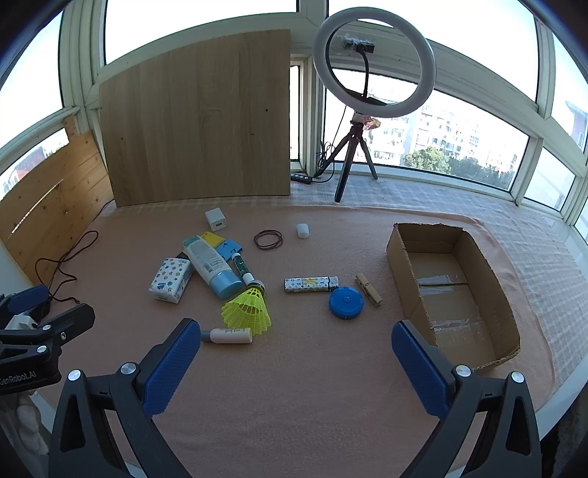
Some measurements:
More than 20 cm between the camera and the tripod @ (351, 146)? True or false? true
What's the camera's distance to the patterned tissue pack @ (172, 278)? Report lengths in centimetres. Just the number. 32.1
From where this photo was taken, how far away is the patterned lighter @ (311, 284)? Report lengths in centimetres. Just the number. 33.8
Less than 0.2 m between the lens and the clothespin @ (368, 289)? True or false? false
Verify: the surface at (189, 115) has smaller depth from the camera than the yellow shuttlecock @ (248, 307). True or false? false
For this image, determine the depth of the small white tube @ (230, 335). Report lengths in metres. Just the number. 0.270
